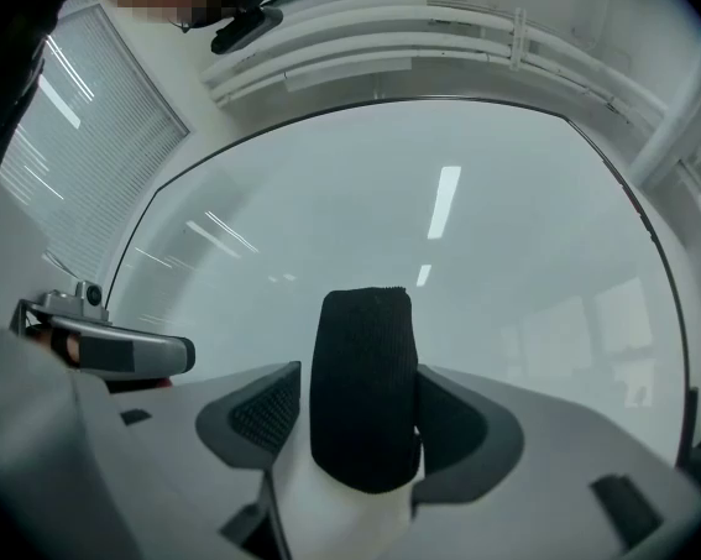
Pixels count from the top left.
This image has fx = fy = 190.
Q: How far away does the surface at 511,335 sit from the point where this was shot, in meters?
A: 0.109 meters
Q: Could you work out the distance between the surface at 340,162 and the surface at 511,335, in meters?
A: 0.259 meters
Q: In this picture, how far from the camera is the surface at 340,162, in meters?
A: 0.218 meters
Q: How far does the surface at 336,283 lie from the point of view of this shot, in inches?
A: 6.1 inches
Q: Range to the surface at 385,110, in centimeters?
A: 26.0 centimeters
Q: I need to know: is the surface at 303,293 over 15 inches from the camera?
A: no
